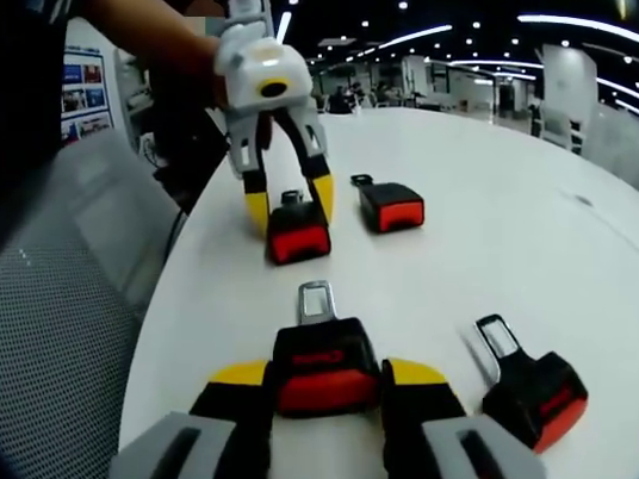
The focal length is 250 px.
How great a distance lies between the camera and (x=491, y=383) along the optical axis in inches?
3.77

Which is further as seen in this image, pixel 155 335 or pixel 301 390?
pixel 155 335

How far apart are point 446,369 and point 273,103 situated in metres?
0.241

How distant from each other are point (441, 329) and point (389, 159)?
1.218 ft

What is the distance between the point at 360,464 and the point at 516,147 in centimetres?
81.3

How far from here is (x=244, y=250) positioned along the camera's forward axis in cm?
23.9

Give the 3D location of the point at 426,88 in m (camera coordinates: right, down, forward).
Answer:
(2.538, -3.651, 4.871)

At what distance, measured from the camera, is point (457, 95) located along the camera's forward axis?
4.649m

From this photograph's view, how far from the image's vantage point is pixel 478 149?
1.604ft

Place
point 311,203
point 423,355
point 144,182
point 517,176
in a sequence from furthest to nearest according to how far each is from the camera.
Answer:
point 517,176 → point 144,182 → point 311,203 → point 423,355

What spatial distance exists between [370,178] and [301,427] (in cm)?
31.2

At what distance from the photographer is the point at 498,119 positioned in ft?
13.882

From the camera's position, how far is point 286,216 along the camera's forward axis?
0.220 meters

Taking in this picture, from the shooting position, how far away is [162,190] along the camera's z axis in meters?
0.318

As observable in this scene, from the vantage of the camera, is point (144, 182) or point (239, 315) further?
point (144, 182)

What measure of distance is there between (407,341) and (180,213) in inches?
13.48

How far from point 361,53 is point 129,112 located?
554.0 centimetres

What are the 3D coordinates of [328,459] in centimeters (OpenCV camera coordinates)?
(0.4, 9.9, 8.2)

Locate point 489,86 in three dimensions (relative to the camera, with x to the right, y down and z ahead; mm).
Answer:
(3984, -3690, 4111)

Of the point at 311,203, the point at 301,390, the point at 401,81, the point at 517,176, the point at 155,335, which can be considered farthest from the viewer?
the point at 401,81

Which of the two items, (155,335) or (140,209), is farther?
(140,209)

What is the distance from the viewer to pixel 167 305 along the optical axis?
18.3 centimetres

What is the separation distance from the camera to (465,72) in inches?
167.71
